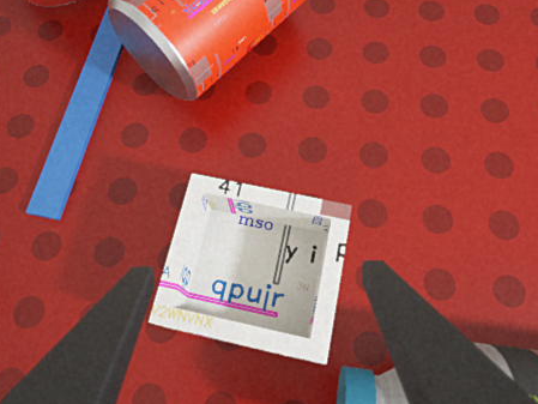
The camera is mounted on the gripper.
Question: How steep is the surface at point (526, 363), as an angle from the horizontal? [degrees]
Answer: 51

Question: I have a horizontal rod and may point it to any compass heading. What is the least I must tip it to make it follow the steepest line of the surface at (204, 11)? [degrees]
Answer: 37

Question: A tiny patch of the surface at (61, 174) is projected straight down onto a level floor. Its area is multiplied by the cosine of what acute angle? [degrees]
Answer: 0

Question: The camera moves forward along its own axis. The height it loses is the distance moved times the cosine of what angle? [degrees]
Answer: 18

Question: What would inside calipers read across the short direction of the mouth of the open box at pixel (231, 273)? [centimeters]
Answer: 6.0

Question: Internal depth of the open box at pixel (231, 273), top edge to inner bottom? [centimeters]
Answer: 3.0

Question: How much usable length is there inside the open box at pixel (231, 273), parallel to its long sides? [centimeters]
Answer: 6.8

